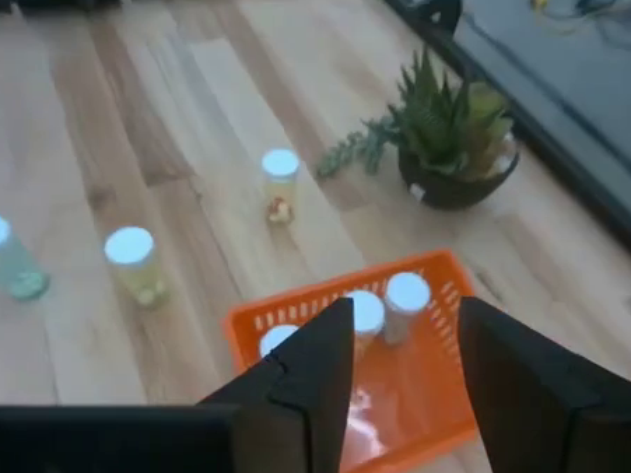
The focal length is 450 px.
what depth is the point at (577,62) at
218.4 centimeters
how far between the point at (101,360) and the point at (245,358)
10.8 centimeters
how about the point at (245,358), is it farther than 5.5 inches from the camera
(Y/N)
Y
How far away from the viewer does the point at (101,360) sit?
30.1 centimeters
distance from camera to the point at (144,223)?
36.3 centimeters
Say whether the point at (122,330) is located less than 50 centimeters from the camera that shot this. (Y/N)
Y
